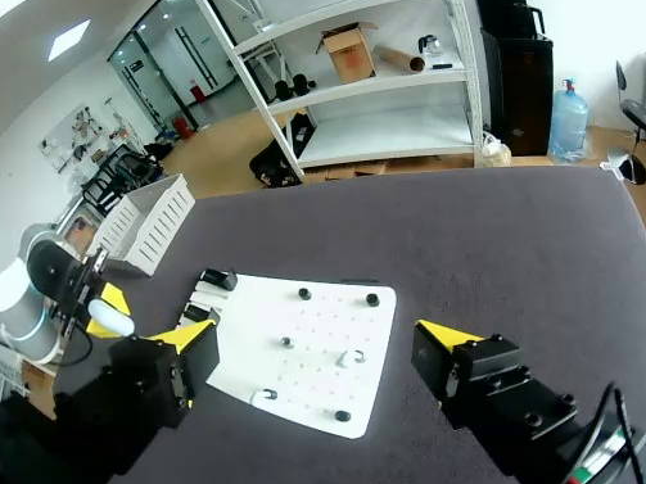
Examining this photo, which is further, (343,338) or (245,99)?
(245,99)

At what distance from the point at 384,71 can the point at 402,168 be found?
0.584 metres

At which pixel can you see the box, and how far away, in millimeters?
(149,218), 471 millimeters

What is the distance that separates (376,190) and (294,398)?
0.296 meters

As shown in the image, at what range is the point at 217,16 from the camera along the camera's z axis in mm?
2270

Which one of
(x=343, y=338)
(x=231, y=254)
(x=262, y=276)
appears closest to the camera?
(x=343, y=338)

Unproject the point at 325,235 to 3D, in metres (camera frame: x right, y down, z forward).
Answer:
(0.003, -0.009, 0.372)

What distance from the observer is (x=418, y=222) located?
1.068 feet

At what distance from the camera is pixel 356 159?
1543 mm

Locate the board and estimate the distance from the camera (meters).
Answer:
(302, 370), 0.257 meters

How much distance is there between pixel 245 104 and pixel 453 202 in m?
3.923

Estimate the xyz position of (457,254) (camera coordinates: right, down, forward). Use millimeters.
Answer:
(150, 15, 277)

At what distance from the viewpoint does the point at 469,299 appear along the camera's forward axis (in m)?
0.242

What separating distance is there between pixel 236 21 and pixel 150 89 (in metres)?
1.867

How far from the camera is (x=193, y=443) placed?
0.774 feet

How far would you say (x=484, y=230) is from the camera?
0.917ft

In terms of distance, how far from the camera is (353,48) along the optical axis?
1017 millimetres

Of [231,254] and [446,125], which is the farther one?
[446,125]

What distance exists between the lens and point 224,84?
3247 millimetres
